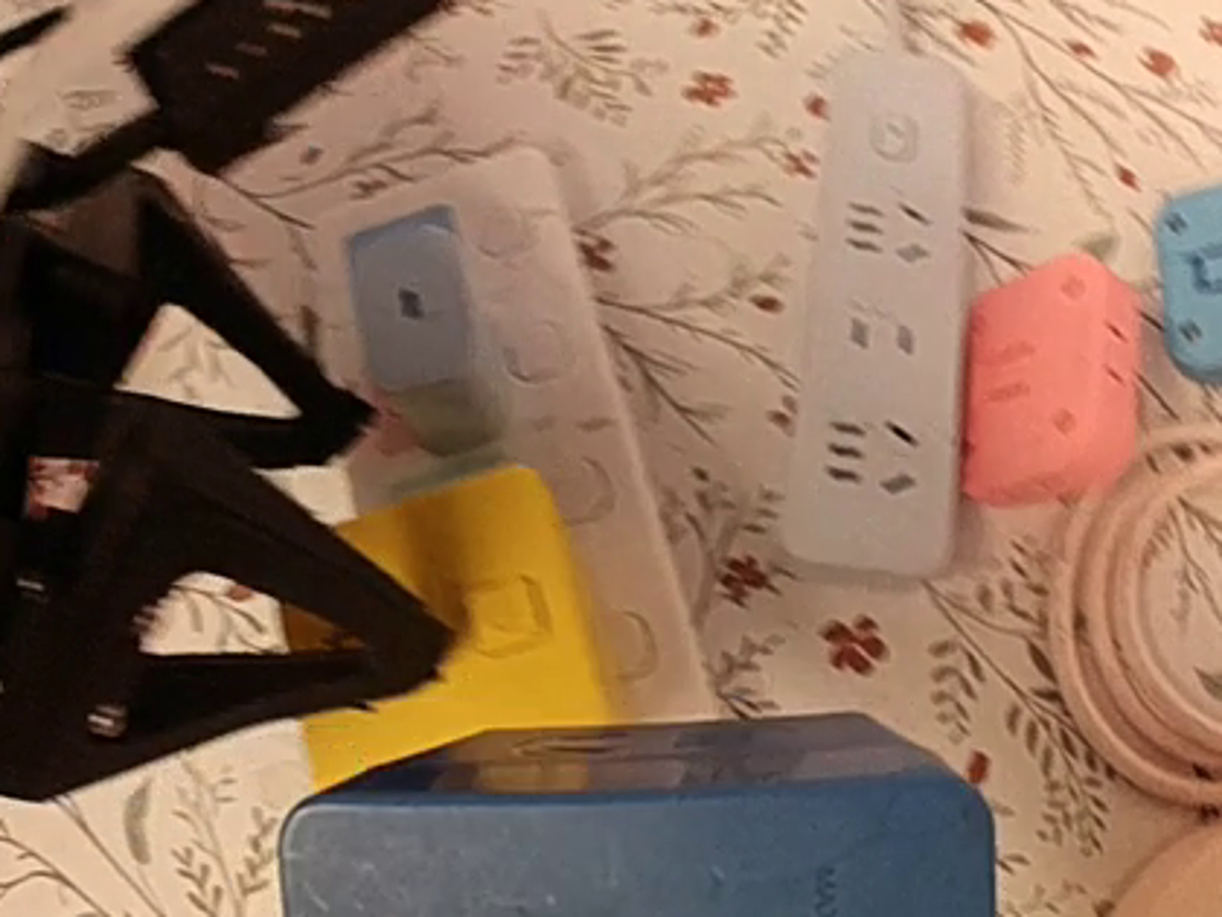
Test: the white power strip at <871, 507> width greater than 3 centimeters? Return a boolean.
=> True
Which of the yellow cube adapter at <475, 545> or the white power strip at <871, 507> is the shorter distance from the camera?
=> yellow cube adapter
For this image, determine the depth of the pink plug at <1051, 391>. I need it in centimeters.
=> 23.6
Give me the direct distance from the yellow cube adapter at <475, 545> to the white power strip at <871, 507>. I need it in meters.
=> 0.108
